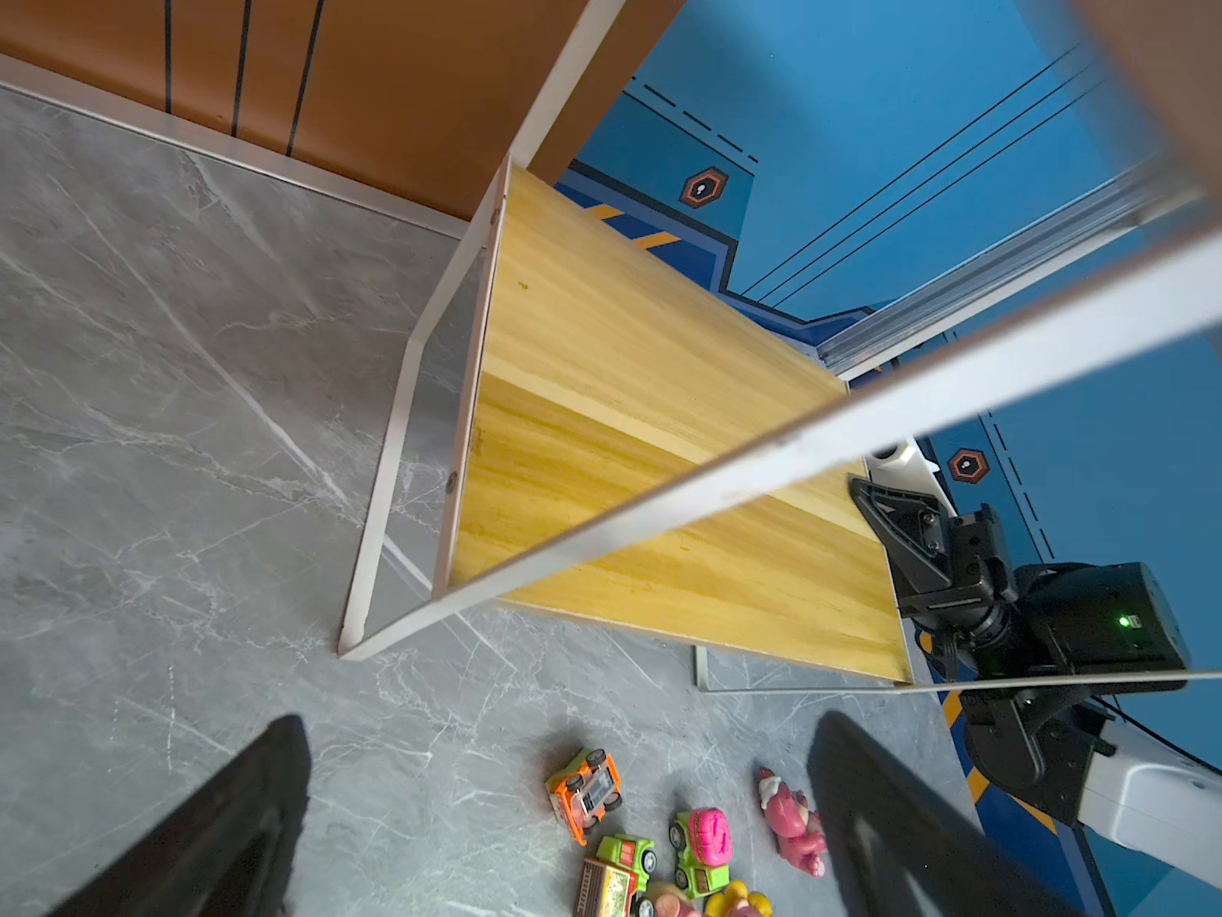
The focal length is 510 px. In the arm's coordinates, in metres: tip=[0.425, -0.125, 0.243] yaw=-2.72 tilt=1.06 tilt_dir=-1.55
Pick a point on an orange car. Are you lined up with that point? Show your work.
Orange car: at (585, 794)
Going straight down, the gripper lands at: (303, 738)
Gap right in the image ≈ 0.157 m
Gap up in the image ≈ -0.031 m
Image right, in the arm's axes = (cos(yaw), sin(yaw)) = (cos(-2.72), sin(-2.72)) = (-0.912, -0.409)
Image up, in the arm's axes = (-sin(yaw), cos(yaw)) = (0.409, -0.912)
Move = gap right * image right + gap up * image up = 0.157 * (-0.912, -0.409) + (-0.031) * (0.409, -0.912) = (-0.156, -0.036) m
New position = tip + move = (0.425, -0.125) + (-0.156, -0.036) = (0.269, -0.161) m
Distance to move = sqrt((-0.156)^2 + (-0.036)^2) = 0.160 m
Lined up (within 0.02 m)? 0.160 >= 0.02, so no
